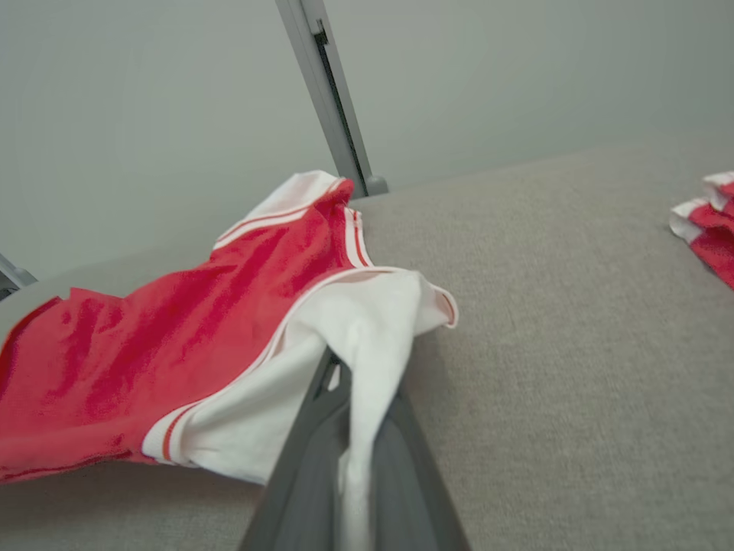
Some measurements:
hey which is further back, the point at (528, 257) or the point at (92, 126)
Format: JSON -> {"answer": "point at (92, 126)"}
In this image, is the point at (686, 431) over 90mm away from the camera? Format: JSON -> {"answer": true}
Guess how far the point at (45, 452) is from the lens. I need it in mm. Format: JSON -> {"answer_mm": 208}
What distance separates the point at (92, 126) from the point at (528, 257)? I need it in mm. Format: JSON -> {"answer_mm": 838}
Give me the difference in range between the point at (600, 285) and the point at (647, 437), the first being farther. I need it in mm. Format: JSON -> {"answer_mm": 68}
